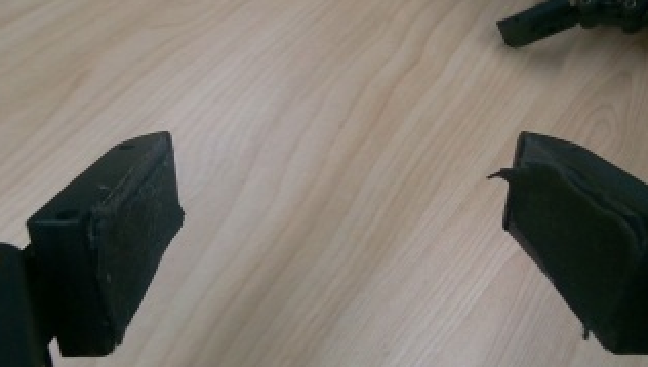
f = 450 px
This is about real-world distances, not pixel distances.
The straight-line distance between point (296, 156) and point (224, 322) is nine centimetres.
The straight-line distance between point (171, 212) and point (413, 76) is twenty centimetres.
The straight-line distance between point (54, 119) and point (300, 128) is twelve centimetres.
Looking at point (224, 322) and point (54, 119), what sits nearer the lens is point (224, 322).
